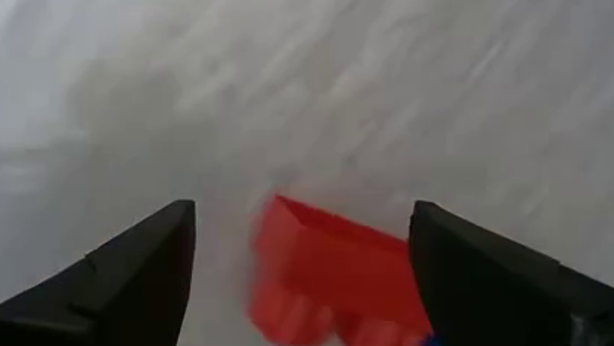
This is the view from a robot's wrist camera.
Taking depth into account, what's the distance between the spot at pixel (31,110) and the red block seen at (329,282)?
(A) 14.3 cm
(B) 30.9 cm
(C) 9.7 cm
(D) 21.0 cm
C
I want to know how far the spot at pixel (571,170) is from the camera.
(A) 64.1 cm
(B) 114.3 cm
(C) 20.1 cm
(D) 35.9 cm
C
distance camera the red block seen at (329,282)
(A) 6.7 cm
(B) 13.8 cm
B
I want to know how far the spot at pixel (495,3) is from the camera.
(A) 11.0 cm
(B) 17.9 cm
B
Could you figure out which of the spot at pixel (537,110) and the spot at pixel (587,300) is farther away?
(A) the spot at pixel (587,300)
(B) the spot at pixel (537,110)
B
How far off is the spot at pixel (31,110) from whoever took this picture?
(A) 12.6 cm
(B) 52.3 cm
(C) 6.2 cm
(D) 25.7 cm
A
